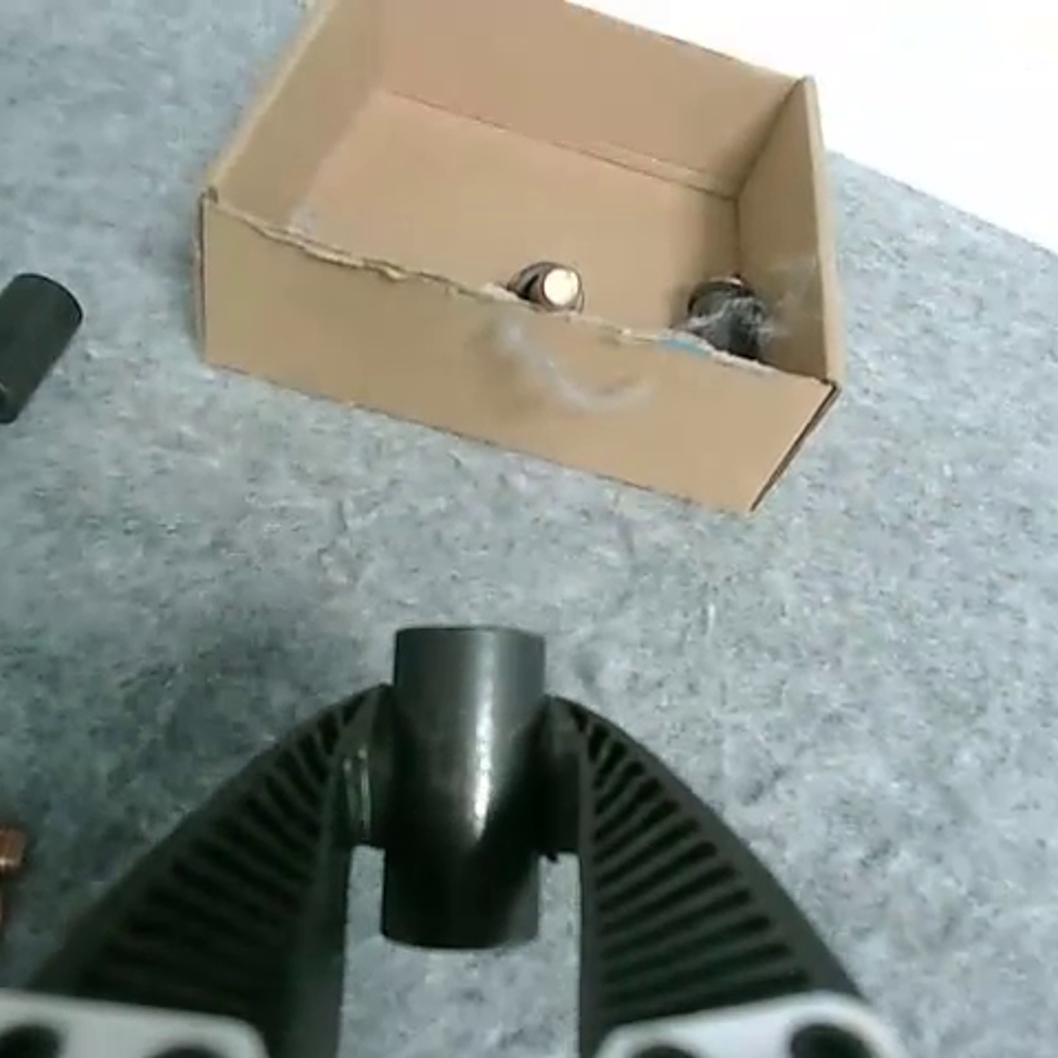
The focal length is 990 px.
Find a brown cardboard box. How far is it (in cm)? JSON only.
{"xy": [437, 144], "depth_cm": 33.6}
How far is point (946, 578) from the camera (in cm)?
27.2
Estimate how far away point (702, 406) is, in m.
0.237
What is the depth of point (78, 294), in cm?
25.6
